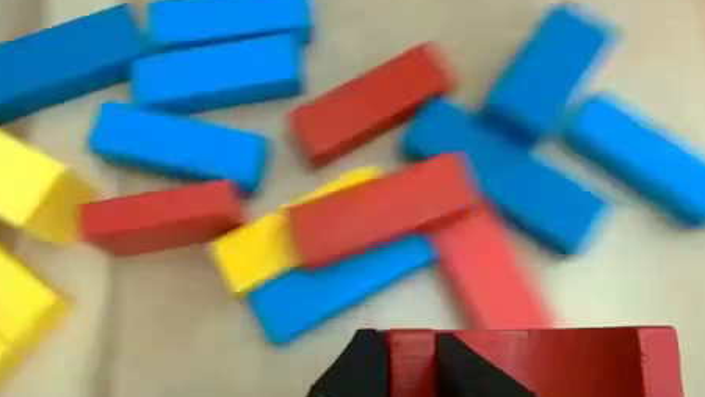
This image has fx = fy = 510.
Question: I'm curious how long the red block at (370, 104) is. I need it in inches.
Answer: Probably 3.0 in.

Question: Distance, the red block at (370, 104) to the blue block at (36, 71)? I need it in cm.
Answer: roughly 15.1 cm

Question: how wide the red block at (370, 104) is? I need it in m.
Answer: 0.026 m wide.

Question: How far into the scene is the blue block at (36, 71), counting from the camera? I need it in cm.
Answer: 22.5 cm.

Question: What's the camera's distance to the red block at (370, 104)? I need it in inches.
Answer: 8.8 in or so.

